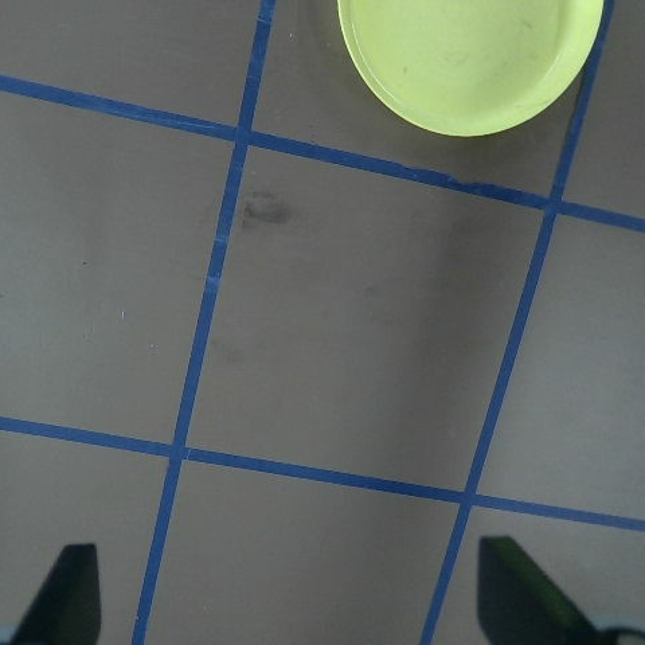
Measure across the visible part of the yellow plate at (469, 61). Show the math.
Real span ≈ 16.0 cm
Opposite edges: (355, 68), (582, 68)
Span in pixels = 582 − 355 = 227 px
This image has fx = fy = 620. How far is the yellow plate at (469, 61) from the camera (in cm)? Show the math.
Depth = focal length × real span / span in pixels = 620 × 16.0 / 227 = 43.7 cm
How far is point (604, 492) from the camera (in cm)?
51.4
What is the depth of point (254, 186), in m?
0.44
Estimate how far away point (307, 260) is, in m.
0.46
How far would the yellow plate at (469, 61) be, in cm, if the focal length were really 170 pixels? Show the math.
Depth = focal length × real span / span in pixels = 170 × 16.0 / 227 = 12.0 cm
